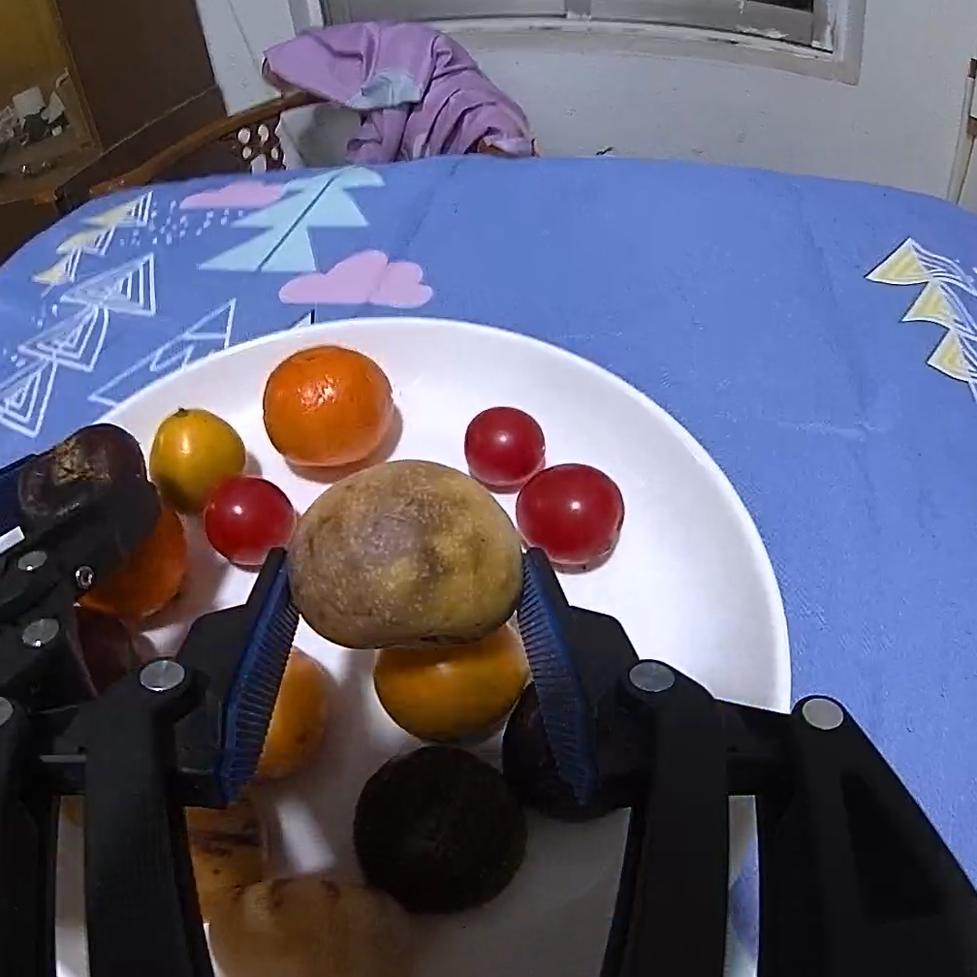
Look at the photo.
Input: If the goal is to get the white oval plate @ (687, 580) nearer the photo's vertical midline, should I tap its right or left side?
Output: right
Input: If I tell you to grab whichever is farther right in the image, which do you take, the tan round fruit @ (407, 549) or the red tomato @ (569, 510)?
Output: the red tomato
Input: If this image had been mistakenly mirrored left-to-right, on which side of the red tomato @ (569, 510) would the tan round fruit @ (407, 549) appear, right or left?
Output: right
